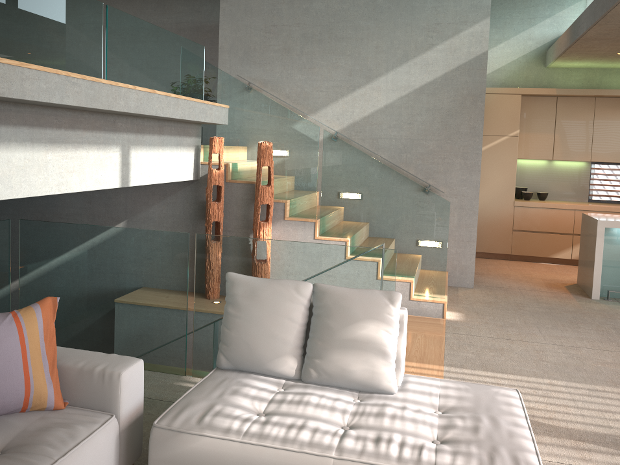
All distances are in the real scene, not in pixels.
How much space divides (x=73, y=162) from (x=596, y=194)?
311 inches

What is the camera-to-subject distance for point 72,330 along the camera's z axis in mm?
4144

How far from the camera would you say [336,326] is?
2.91 m

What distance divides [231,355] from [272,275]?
80 cm

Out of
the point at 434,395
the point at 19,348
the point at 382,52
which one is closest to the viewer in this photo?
the point at 19,348

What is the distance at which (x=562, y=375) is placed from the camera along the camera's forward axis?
4.24m

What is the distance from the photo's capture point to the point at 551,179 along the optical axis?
8915 mm

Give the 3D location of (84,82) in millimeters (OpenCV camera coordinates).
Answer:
(-1403, -932, 3513)

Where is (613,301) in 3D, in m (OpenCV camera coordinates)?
(3.39, 0.76, 6.47)

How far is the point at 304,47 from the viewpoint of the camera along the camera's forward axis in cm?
691

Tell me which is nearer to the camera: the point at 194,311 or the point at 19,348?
the point at 19,348

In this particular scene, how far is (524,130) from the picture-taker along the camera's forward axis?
28.0 ft

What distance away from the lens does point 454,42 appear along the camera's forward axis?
6.48 metres

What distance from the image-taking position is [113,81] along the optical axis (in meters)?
3.80

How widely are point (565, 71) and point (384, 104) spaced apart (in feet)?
12.1

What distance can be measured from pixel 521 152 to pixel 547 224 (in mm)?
1132

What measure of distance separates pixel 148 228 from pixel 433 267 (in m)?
3.02

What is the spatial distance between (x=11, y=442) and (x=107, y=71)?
267 centimetres

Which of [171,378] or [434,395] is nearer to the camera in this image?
[434,395]

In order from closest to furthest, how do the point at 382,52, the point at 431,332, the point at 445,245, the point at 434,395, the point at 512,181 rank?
the point at 434,395, the point at 431,332, the point at 445,245, the point at 382,52, the point at 512,181

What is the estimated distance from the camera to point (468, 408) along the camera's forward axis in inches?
108

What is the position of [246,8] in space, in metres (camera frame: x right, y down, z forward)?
(-0.80, -2.81, 7.02)
